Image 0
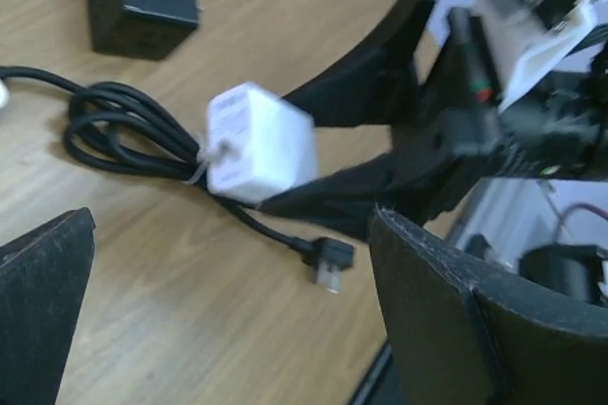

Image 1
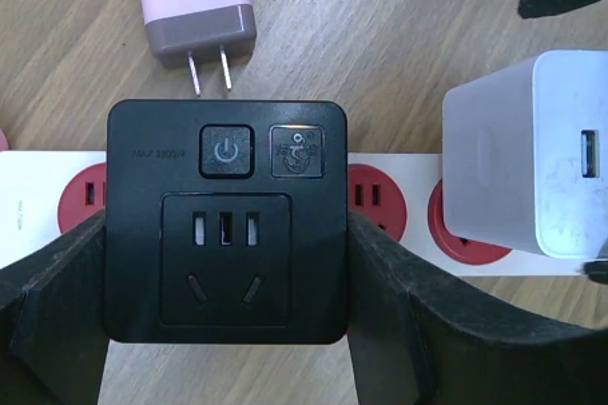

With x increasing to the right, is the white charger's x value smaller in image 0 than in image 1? yes
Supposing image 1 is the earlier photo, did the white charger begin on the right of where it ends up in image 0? yes
